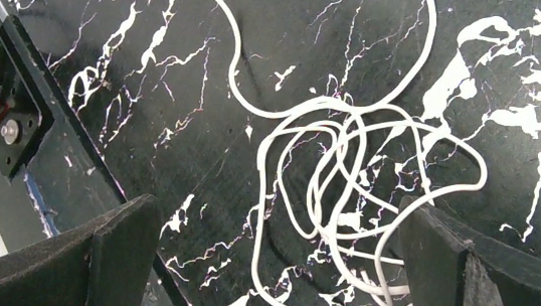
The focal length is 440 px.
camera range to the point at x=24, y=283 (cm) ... 7.9
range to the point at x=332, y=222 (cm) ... 20.7
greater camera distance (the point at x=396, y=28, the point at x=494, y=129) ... point at x=396, y=28
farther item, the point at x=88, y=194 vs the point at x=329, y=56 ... point at x=88, y=194
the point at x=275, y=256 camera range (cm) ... 22.3
